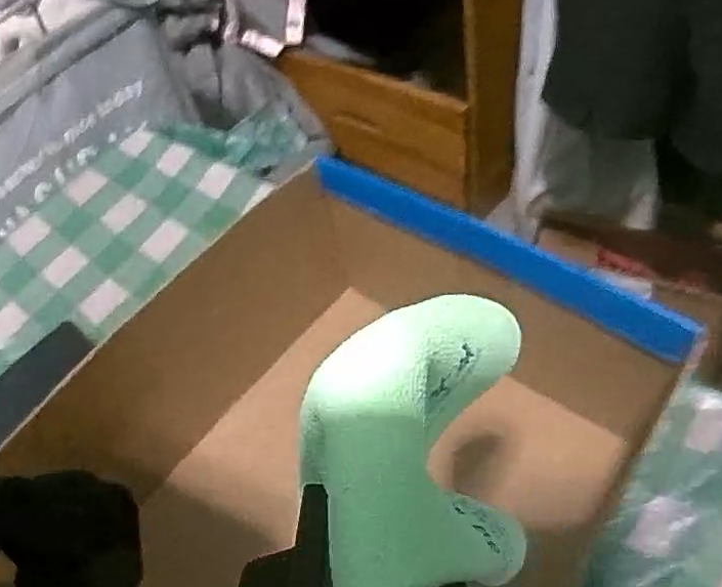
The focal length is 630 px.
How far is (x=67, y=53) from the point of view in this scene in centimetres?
52.3

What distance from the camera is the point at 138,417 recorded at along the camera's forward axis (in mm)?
317

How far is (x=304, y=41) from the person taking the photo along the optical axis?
95.4 cm

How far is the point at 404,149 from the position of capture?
92.4 cm

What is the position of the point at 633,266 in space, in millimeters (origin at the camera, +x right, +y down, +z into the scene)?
(344, -38, 749)

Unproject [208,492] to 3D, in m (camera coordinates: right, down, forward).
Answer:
(-0.088, 0.114, 0.344)

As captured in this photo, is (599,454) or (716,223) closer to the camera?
(599,454)

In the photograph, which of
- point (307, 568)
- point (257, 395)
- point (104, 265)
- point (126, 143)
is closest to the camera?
point (307, 568)

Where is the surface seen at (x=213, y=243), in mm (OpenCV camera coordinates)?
(-75, -26, 315)

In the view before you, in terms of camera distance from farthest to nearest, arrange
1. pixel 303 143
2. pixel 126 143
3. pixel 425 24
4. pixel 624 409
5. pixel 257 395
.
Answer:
pixel 425 24, pixel 303 143, pixel 126 143, pixel 257 395, pixel 624 409

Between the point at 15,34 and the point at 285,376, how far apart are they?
42.3 centimetres

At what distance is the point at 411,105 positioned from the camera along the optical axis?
851mm

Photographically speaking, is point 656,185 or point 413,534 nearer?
point 413,534

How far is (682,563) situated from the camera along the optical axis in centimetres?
26.4

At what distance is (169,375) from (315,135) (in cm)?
71.5

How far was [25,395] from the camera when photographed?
411mm

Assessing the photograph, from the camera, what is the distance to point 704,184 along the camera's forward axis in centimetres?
75.5

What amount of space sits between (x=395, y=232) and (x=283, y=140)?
1.349ft

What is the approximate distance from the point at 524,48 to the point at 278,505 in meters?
0.536

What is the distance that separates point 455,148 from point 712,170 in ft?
1.320

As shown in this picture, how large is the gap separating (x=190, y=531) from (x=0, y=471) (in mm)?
118

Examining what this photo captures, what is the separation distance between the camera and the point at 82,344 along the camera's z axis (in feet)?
1.434

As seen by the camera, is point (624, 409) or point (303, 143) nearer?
point (624, 409)
